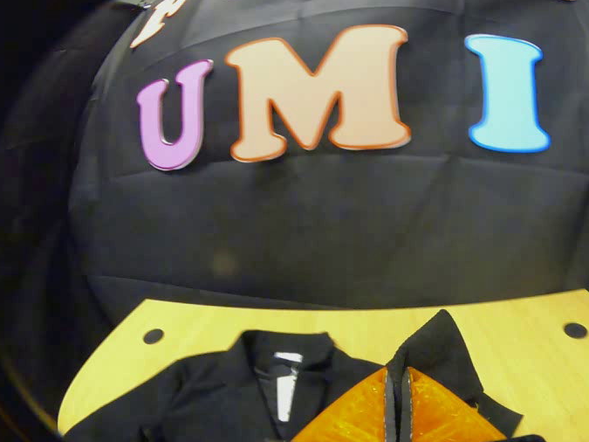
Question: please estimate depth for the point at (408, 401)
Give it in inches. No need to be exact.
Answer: 3

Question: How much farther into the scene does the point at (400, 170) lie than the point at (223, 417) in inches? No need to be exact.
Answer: 9

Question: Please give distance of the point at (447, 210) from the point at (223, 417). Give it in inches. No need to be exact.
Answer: 21

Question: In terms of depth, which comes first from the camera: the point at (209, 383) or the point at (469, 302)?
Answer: point at (209, 383)

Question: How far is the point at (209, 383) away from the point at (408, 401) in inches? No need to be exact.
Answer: 14

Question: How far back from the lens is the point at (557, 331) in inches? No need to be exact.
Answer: 12

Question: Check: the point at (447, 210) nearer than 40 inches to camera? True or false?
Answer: true

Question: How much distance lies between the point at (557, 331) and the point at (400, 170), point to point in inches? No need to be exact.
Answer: 18

